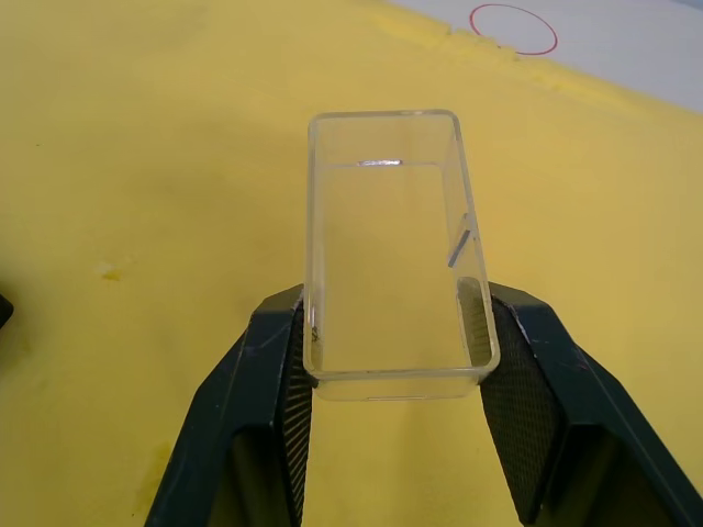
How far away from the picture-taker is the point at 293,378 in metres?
0.07

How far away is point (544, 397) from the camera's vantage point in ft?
0.21

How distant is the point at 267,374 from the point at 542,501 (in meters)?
0.05

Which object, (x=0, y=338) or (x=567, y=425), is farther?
(x=0, y=338)

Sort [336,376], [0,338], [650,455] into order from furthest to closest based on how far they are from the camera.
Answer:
[0,338] → [336,376] → [650,455]

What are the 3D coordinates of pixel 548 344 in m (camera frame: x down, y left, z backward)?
(0.013, -0.030, -0.068)

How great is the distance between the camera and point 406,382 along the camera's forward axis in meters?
0.08

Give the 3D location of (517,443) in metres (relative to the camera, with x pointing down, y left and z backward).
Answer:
(0.030, -0.027, -0.071)

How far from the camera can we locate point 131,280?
0.537 ft

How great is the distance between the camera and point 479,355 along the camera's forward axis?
0.08 m

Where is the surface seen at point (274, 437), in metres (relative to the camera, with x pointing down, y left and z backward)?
(0.024, 0.011, -0.060)

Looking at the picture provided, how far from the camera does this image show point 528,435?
67 millimetres

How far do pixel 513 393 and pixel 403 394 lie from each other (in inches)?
0.82

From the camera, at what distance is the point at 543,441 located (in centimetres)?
6.3

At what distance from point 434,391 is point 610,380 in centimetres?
3.1

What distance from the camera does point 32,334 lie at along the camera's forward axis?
148 mm

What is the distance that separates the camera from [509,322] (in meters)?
0.07

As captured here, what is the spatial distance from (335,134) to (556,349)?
7.4cm

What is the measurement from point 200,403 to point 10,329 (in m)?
0.13

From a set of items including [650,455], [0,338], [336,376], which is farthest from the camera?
[0,338]

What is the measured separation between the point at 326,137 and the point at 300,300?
5.0cm

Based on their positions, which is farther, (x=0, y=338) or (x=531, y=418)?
(x=0, y=338)
